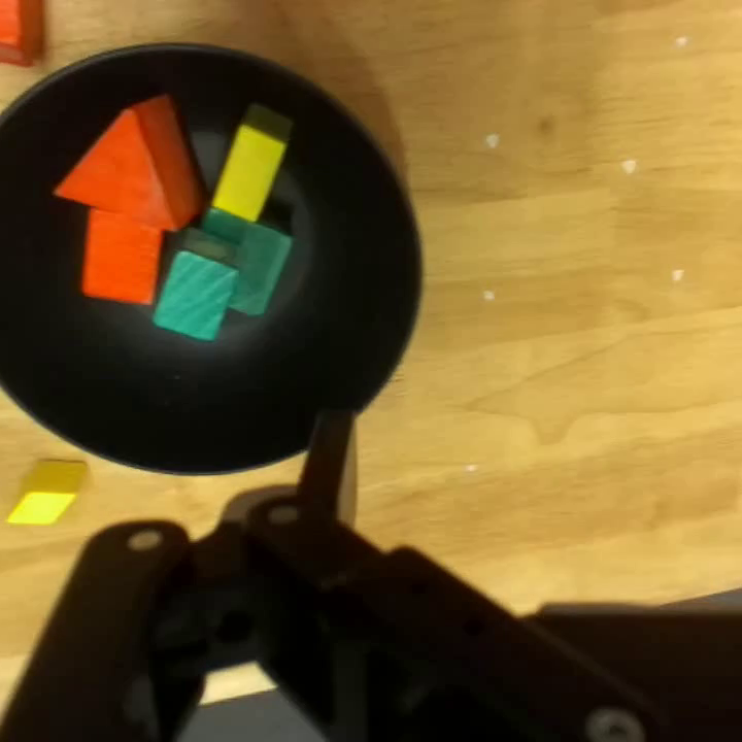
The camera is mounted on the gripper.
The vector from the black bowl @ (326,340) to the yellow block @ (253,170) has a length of 0.086 metres.
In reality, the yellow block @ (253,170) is 0.019 metres wide.
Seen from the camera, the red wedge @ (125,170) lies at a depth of 0.277 metres.
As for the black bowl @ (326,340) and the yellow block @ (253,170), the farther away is the black bowl.
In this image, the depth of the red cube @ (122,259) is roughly 0.298 metres.
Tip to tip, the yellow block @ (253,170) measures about 0.044 metres.
